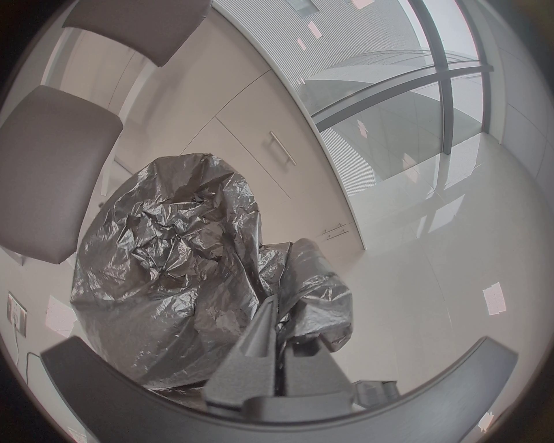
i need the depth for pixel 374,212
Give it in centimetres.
I'd say 116.6 centimetres.
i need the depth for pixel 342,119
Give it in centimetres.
I'd say 75.1 centimetres.
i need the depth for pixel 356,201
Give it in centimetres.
I'd say 133.1 centimetres.
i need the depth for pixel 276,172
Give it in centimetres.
I'd say 56.6 centimetres.
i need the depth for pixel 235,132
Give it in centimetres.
I'd say 43.9 centimetres.
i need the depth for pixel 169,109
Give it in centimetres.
I'd say 34.6 centimetres.
